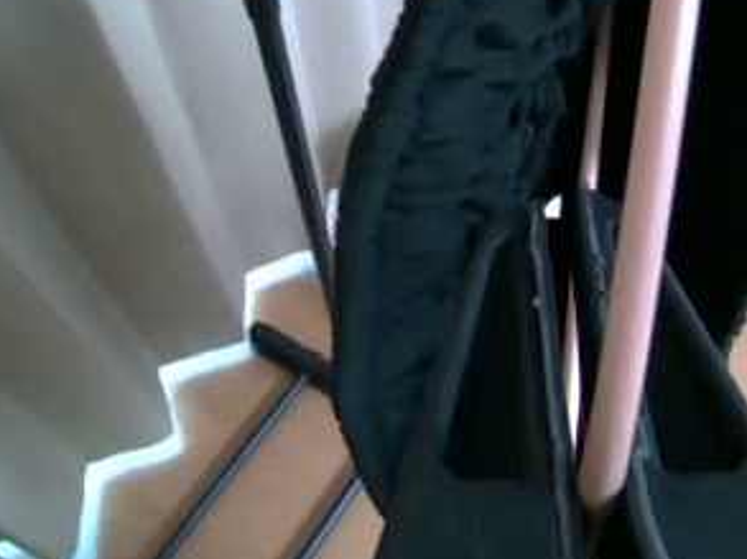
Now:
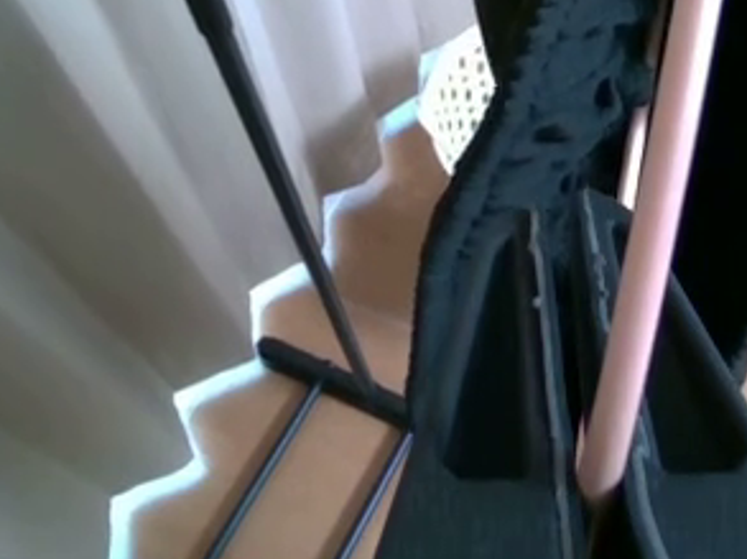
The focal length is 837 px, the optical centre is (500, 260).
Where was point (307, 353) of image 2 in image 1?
[297, 343]
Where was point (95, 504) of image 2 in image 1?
[72, 468]
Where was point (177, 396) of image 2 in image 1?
[163, 370]
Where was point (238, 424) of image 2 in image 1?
[221, 405]
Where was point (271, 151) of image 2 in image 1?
[297, 135]
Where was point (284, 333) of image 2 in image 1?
[276, 320]
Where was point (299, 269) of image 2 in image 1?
[300, 257]
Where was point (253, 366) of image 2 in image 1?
[242, 349]
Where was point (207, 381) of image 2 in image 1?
[195, 358]
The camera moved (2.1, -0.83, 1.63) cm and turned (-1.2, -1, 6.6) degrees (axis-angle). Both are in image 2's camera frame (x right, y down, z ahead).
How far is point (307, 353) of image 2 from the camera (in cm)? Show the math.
Match in image 1: (297, 343)
Lens distortion: small
Without the rotation = (297, 343) rotated by (1.2, 1, -6.6) degrees = (323, 347)
Shift in x = 323 − 307 = 16 px
Pixels from centre = 323 − 500 = -177 px
Depth = (focal length × move right − pixels from centre × move ahead) ÷ shift = (837 × 2.1 − (-177) × 1.63) ÷ 16 = (1757.7 − (-288.51)) ÷ 16 = 2046.21 ÷ 16 = 127.9 cm
